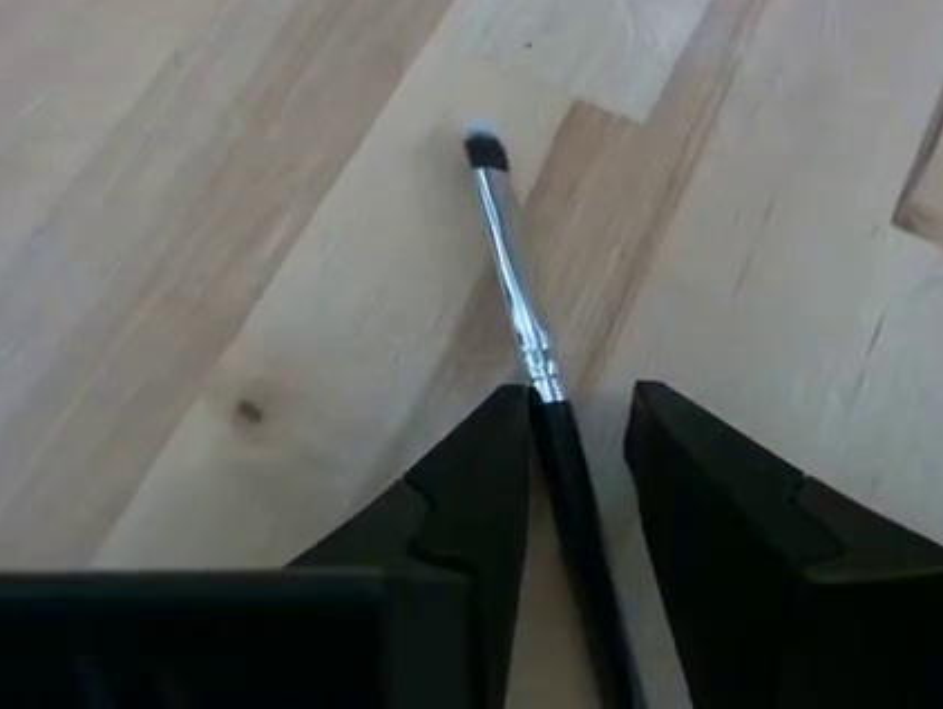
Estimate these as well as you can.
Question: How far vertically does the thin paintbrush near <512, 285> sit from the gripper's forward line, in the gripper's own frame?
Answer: 1.8 centimetres up

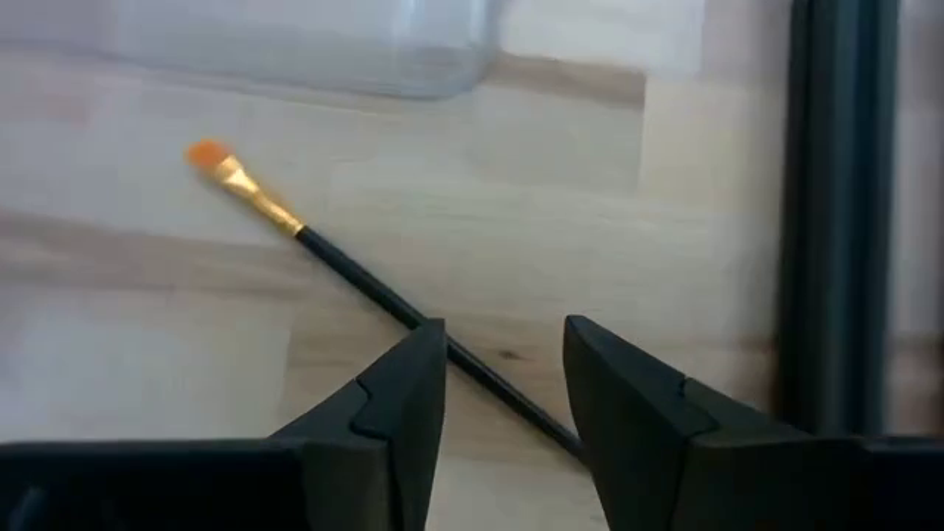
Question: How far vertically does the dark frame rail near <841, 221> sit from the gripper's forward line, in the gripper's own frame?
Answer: 1.7 centimetres up

